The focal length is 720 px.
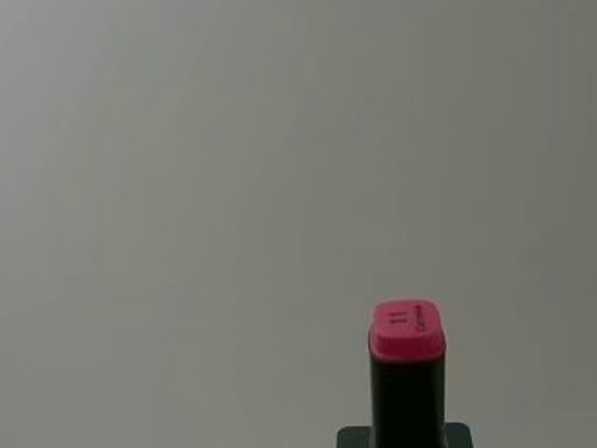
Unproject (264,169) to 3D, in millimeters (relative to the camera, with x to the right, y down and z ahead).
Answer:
(-18, -30, 400)

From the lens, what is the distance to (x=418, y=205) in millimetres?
353

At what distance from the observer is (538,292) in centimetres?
33.1

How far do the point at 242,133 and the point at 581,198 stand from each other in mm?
186

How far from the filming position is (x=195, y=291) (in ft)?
1.509

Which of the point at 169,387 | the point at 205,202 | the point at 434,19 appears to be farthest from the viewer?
the point at 169,387

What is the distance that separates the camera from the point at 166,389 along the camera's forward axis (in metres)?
0.506

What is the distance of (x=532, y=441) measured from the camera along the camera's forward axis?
0.357 metres

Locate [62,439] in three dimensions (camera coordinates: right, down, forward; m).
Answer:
(-0.187, 0.174, 0.595)

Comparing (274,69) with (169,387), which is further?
(169,387)

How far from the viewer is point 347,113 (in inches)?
14.13

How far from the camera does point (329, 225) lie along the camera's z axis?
0.387 meters

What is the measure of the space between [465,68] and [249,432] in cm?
28.1

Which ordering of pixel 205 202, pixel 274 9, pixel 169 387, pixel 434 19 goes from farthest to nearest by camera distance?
pixel 169 387 → pixel 205 202 → pixel 274 9 → pixel 434 19

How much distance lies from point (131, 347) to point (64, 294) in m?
0.065

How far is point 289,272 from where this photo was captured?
413 millimetres

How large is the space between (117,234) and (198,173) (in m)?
0.089

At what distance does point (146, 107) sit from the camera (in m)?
0.432

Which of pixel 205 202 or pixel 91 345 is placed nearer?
pixel 205 202

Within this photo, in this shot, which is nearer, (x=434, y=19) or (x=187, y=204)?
(x=434, y=19)

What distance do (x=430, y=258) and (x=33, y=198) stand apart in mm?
295

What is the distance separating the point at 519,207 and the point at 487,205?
0.052 ft

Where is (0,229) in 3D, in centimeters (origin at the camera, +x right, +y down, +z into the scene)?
(-21.4, 0.4, 54.6)
